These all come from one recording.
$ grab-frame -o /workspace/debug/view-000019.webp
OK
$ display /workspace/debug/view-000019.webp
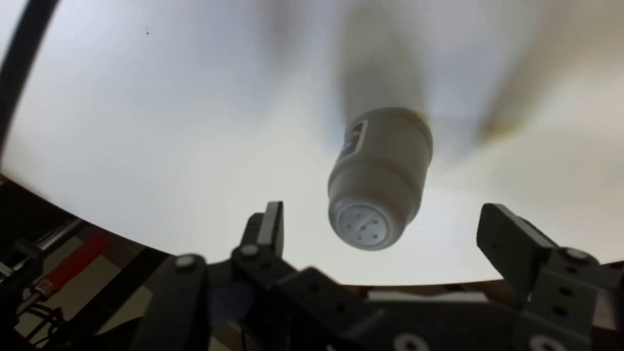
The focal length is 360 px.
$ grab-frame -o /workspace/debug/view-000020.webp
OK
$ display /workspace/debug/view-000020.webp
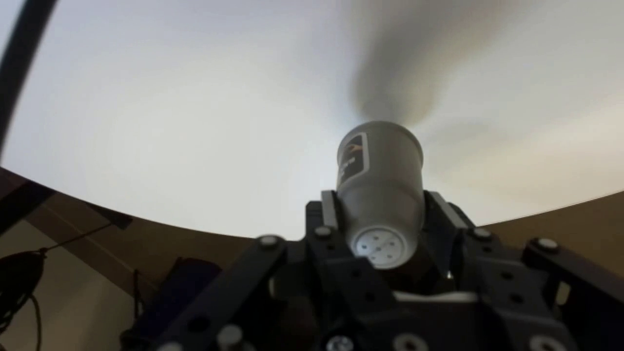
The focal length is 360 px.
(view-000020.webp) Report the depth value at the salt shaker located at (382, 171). 0.155m
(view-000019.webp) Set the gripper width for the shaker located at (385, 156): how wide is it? 0.039m
